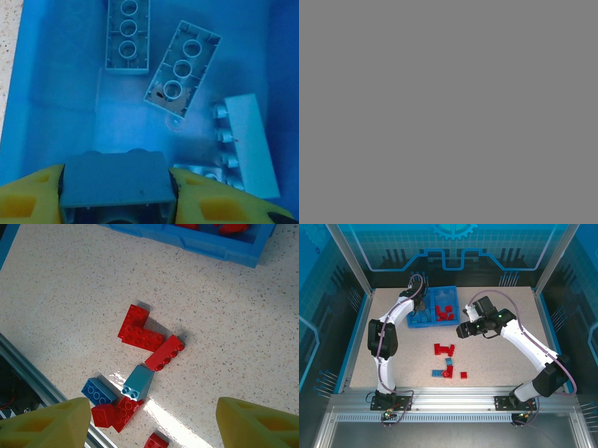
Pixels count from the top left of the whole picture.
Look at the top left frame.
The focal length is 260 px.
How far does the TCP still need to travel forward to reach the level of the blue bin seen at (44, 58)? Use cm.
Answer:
4 cm ahead.
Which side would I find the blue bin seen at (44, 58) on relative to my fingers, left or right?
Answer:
Left, no doubt.
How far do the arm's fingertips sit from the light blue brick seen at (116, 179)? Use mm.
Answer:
Something like 20 mm.
